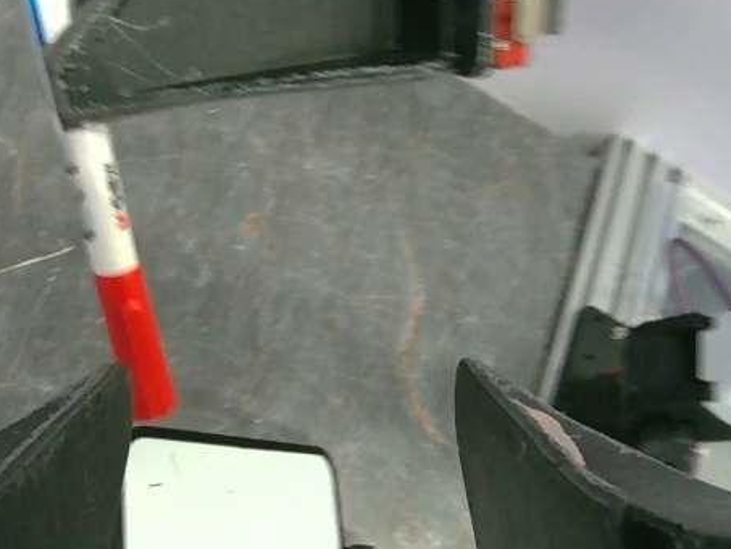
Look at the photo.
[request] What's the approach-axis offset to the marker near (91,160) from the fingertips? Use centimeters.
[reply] about 3.1 centimetres
